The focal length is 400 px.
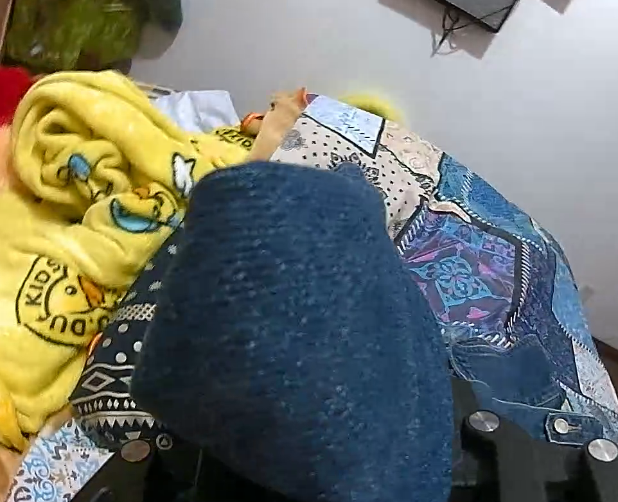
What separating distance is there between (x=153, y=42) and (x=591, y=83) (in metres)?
1.717

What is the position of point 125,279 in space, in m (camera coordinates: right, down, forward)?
(-0.157, 0.024, 0.310)

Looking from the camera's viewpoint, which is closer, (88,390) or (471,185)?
(88,390)

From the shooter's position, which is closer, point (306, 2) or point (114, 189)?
point (114, 189)

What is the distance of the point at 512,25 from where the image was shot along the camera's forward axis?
3.471 feet

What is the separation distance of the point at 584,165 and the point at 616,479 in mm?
1602

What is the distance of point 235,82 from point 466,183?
1.059 metres

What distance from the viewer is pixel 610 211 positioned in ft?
4.244

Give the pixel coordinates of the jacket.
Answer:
(291, 347)

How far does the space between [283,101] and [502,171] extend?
1.086m

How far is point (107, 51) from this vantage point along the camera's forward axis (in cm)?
117.6

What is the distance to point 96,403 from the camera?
0.223 m

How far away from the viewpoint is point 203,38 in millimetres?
1331

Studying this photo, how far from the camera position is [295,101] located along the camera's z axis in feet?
1.923

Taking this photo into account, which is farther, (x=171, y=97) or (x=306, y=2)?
(x=306, y=2)

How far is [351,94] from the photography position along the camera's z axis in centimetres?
134.1

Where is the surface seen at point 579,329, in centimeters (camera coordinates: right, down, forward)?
(52.1, 15.9, 62.8)

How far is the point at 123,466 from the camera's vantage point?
6.8 centimetres
